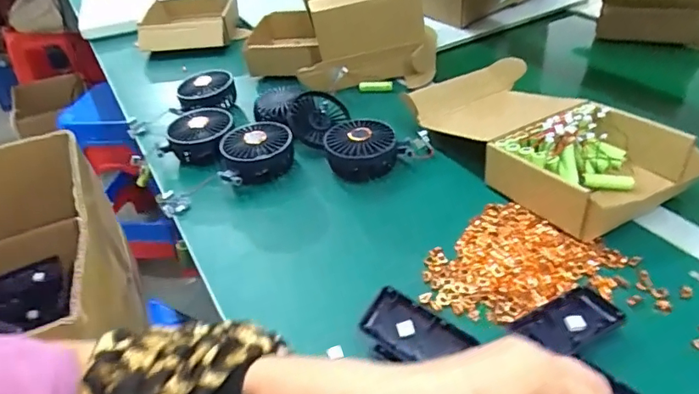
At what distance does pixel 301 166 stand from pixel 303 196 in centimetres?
5.7

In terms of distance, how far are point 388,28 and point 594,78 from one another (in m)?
0.385

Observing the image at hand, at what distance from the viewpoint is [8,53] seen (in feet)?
6.909

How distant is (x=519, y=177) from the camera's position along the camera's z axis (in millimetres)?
558

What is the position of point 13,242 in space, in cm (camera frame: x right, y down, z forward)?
(-45.8, 6.2, 67.6)

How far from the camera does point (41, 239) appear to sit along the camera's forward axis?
0.681 metres

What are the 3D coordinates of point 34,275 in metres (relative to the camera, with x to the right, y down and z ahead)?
(-0.437, 0.109, 0.688)

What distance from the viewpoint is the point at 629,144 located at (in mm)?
564

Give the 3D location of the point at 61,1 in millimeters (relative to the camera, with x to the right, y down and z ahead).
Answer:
(-1070, -726, 1842)

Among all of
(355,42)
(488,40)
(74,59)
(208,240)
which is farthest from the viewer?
(74,59)

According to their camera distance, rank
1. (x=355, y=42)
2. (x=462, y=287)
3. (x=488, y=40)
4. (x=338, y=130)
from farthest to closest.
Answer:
(x=488, y=40) > (x=355, y=42) > (x=338, y=130) > (x=462, y=287)

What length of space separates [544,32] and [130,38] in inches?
33.91

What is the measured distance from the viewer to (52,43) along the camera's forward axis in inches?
80.69

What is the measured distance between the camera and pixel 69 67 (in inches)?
83.81

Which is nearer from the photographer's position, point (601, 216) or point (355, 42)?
point (601, 216)

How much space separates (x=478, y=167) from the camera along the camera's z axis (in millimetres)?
566

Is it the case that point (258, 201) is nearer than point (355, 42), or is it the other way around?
point (258, 201)

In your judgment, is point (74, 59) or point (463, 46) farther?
point (74, 59)

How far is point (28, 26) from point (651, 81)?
2170 mm

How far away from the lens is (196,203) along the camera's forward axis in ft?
1.939

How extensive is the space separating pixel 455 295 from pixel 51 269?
56.9 centimetres

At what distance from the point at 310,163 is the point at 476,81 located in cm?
25.7

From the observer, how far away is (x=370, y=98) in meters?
0.779
